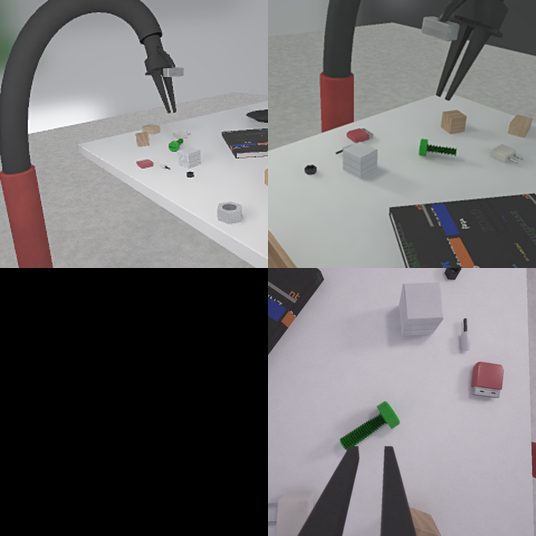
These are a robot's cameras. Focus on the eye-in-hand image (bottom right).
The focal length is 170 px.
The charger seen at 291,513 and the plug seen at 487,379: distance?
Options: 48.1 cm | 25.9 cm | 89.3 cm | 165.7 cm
25.9 cm
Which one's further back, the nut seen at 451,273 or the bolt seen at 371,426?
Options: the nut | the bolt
the nut
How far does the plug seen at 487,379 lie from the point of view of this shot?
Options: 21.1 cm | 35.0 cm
21.1 cm
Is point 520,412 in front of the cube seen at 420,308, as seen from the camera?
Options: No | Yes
No
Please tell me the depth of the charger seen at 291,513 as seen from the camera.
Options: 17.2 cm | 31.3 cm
17.2 cm
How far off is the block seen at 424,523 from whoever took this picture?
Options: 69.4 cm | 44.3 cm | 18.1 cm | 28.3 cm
18.1 cm
